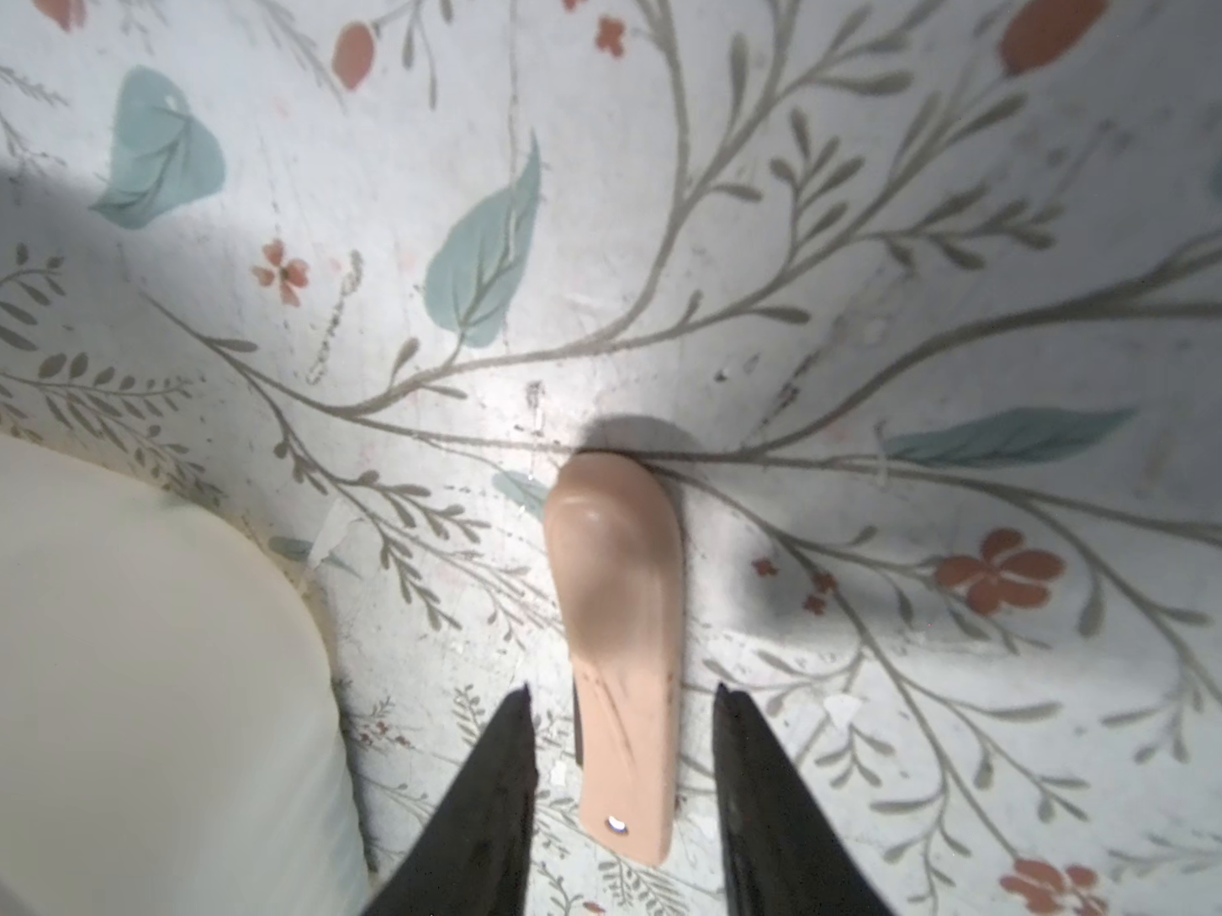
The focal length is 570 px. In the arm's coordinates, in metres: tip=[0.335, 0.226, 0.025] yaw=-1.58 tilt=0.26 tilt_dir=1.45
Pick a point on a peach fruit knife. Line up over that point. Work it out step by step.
Peach fruit knife: at (620, 658)
Going straight down, the gripper lands at: (645, 691)
Error right in the image ≈ -0.004 m
Error up in the image ≈ 0.006 m
Image right, in the arm's axes = (cos(yaw), sin(yaw)) = (cos(-1.58), sin(-1.58)) = (-0.009, -1.000)
Image up, in the arm's axes = (-sin(yaw), cos(yaw)) = (1.000, -0.009)
Move = error right · image right + error up · image up = -0.004 · (-0.009, -1.000) + 0.006 · (1.000, -0.009) = (0.006, 0.004) m
Goal = tip + move = (0.335, 0.226) + (0.006, 0.004) = (0.341, 0.230) m
Distance to move = √(0.006² + 0.004²) = 0.007 m
Lined up before the move (within 0.02 m)? 0.007 < 0.02, so yes
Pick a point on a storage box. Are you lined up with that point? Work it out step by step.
Storage box: at (67, 651)
Going straight down, the gripper lands at: (645, 691)
Error right in the image ≈ -0.090 m
Error up in the image ≈ 0.011 m
Image right, in the arm's axes = (cos(yaw), sin(yaw)) = (cos(-1.58), sin(-1.58)) = (-0.009, -1.000)
Image up, in the arm's axes = (-sin(yaw), cos(yaw)) = (1.000, -0.009)
Move = error right · image right + error up · image up = -0.090 · (-0.009, -1.000) + 0.011 · (1.000, -0.009) = (0.012, 0.090) m
Goal = tip + move = (0.335, 0.226) + (0.012, 0.090) = (0.347, 0.316) m
Distance to move = √(0.012² + 0.090²) = 0.091 m
Lined up (within 0.02 m)? 0.091 ≥ 0.02, so no
